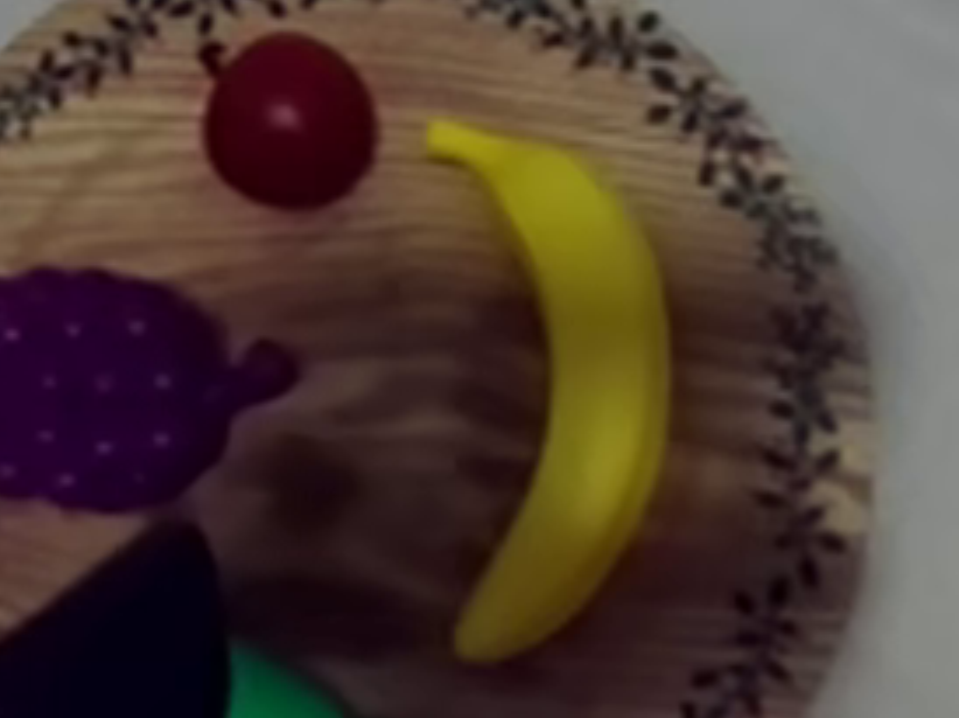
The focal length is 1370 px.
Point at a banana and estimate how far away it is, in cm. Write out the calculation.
Pixel: (579, 232)
Opposite edges: (543, 146), (569, 618)
Size in the image = sqrt((569 - 543)**2 + (618 - 146)**2) = 473 px
Actual size ~ 12.4 cm
Distance from the camera = focal length * actual size / size in the image = 1370 * 12.4 / 473 = 35.9 cm
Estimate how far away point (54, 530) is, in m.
0.353
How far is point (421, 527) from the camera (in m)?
0.365
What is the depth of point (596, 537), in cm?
33.6
